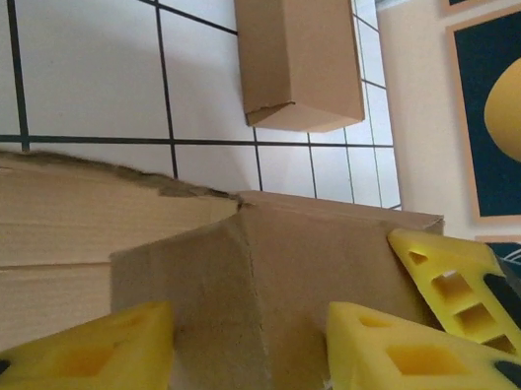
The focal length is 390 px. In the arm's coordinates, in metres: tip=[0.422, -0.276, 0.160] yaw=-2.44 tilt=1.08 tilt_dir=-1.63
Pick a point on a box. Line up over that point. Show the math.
Box: pixel (263, 274)
Spot straight below the gripper: (247, 319)
Error right in the image: about -0.004 m
Error up in the image: about 0.011 m
Image right, in the arm's axes = (cos(yaw), sin(yaw)) = (cos(-2.44), sin(-2.44)) = (-0.764, -0.645)
Image up, in the arm's axes = (-sin(yaw), cos(yaw)) = (0.645, -0.764)
Move = error right * image right + error up * image up = -0.004 * (-0.764, -0.645) + 0.011 * (0.645, -0.764) = (0.010, -0.006) m
Goal = tip + move = (0.422, -0.276) + (0.010, -0.006) = (0.432, -0.282) m
Length of the move = sqrt(0.010^2 + (-0.006)^2) = 0.012 m
Lined up to begin with (within 0.02 m)? 0.012 < 0.02, so yes
